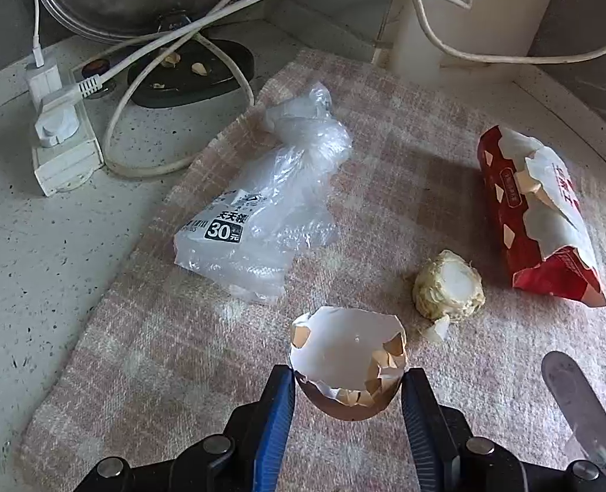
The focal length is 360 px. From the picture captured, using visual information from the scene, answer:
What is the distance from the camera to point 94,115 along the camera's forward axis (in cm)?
29.3

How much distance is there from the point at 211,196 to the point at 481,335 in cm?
18.5

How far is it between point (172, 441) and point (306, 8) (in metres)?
0.46

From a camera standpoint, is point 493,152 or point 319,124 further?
point 493,152

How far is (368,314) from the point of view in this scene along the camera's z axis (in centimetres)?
12.8

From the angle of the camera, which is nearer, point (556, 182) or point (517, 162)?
point (556, 182)

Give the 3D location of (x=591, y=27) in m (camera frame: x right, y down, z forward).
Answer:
(0.380, -0.326, 0.314)

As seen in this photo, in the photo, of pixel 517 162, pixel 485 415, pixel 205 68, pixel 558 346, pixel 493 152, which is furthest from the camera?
pixel 205 68

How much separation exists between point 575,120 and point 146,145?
0.54 metres

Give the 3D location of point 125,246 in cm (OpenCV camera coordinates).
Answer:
(-11.2, -0.2, 21.0)

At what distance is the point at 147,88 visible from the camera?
0.29 metres

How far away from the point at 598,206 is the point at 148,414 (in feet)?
1.40

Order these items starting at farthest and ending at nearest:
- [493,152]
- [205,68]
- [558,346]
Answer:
[205,68] > [493,152] > [558,346]

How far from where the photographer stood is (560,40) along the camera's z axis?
0.37 metres

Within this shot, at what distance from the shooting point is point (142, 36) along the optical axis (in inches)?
12.72

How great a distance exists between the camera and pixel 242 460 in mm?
70

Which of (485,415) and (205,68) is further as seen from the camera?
(205,68)

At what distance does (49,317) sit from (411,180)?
261 mm

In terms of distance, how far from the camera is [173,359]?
0.533 ft

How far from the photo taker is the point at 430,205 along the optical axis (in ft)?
0.80

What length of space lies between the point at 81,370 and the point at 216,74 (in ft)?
0.93

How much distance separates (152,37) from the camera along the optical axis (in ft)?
1.05

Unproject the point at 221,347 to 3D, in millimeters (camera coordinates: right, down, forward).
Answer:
(-40, 48, 168)
